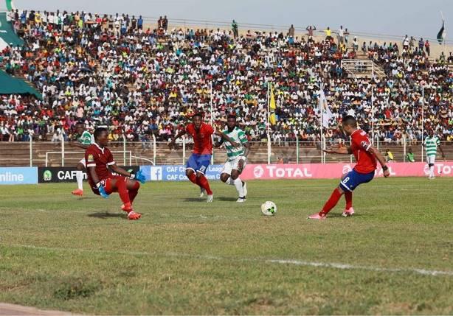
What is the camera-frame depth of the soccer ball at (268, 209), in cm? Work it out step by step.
Edge pixels: (260, 208), (277, 208)
Real size across the line of sight ~ 32.9 cm
Size in pixels = 277 - 260 = 17 px
Focal length ~ 870 px
Depth = focal length * real size / size in pixels = 870 * 32.9 / 17 = 1683.7 cm
